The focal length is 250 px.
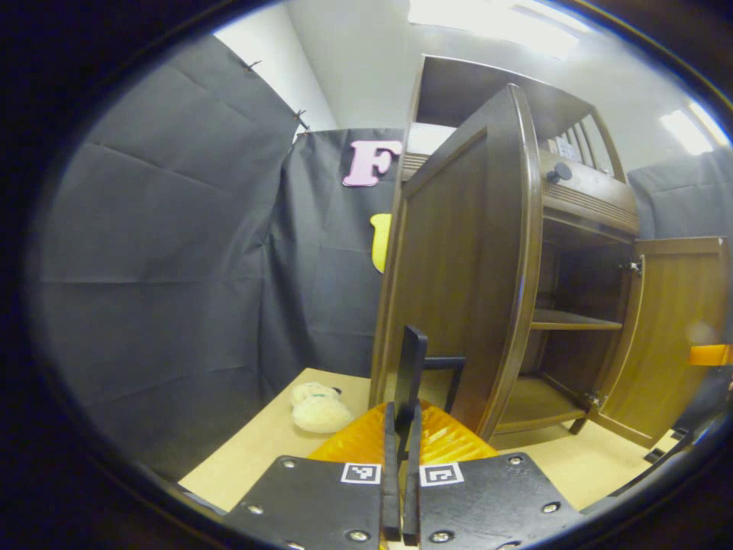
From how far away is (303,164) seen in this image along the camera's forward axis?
0.867 meters

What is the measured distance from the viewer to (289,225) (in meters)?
0.852

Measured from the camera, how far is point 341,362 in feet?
2.692

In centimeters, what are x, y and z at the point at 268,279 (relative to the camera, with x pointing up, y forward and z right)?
(-2.0, 84.7, -36.1)

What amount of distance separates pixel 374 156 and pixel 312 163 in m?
0.247

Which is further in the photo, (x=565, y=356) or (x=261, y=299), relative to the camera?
(x=261, y=299)

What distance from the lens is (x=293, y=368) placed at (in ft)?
2.745

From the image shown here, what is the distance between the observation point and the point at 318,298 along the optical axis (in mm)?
835

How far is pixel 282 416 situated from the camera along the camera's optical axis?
1.252 feet

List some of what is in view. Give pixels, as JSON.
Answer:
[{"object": "light wooden table", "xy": [252, 451]}]

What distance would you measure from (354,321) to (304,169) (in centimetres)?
68.2

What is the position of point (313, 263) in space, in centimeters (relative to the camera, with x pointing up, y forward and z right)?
(4.7, 84.1, -18.7)

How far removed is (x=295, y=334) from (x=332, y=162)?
0.753 m

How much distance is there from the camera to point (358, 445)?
0.083 m

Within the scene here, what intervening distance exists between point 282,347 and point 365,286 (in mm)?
408

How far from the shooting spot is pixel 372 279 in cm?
82.4

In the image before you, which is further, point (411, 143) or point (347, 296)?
point (347, 296)

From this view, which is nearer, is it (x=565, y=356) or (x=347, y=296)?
(x=565, y=356)
